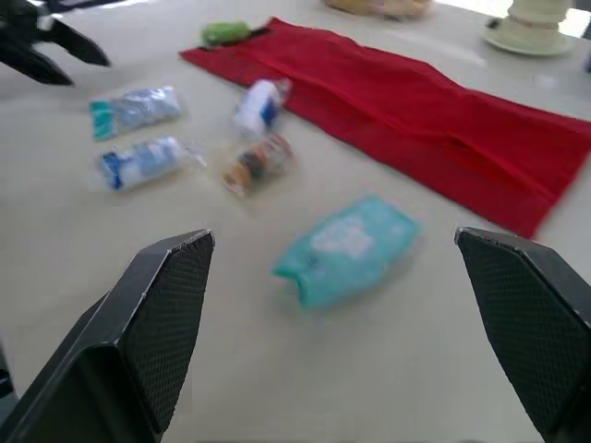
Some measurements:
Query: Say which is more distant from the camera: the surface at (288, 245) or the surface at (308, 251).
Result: the surface at (288, 245)
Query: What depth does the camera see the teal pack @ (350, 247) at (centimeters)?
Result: approx. 22.7 centimetres
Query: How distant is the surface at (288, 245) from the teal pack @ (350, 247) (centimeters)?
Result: approx. 5.3 centimetres
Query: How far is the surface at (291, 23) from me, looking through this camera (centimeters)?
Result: approx. 62.0 centimetres
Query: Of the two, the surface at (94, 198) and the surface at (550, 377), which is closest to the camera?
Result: the surface at (550, 377)
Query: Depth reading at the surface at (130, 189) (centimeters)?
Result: approx. 30.5 centimetres
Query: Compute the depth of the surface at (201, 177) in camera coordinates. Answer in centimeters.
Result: approx. 31.7 centimetres
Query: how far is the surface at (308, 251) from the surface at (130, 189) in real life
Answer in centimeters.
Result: approx. 17.3 centimetres
